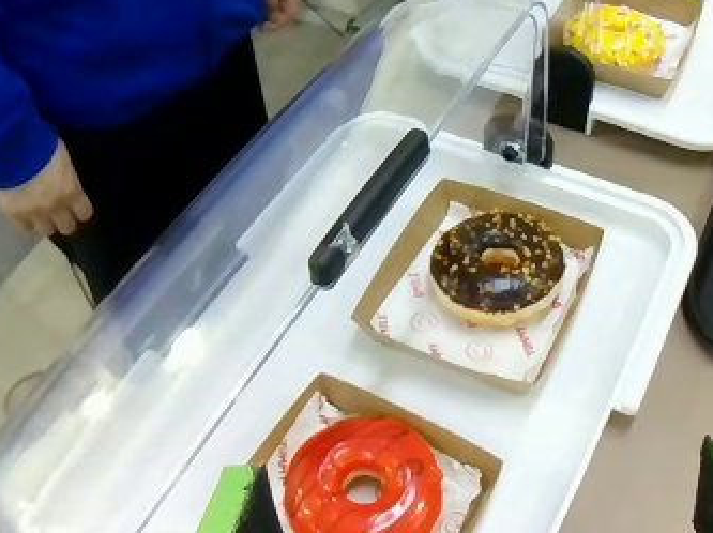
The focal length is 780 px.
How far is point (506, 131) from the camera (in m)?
0.584
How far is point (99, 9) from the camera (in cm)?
65.9
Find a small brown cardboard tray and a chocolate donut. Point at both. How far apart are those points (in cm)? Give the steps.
Small brown cardboard tray: at (577, 232), depth ≈ 55.7 cm
Chocolate donut: at (499, 260), depth ≈ 53.6 cm
Gap in the image plane ≈ 6.2 cm
Depth gap = 55.7 - 53.6 = 2.1 cm
Distance = √(gap in the image plane² + depth gap²) = √(6.2² + 2.1²) = 6.5 cm
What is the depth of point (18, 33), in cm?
64.0
